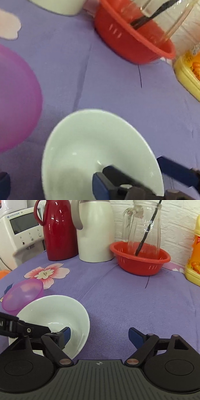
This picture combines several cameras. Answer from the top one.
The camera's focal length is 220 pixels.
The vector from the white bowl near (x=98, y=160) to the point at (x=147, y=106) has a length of 17.4 cm.
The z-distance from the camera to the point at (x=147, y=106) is 33.6 cm.
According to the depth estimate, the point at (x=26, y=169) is 16.1 cm from the camera.
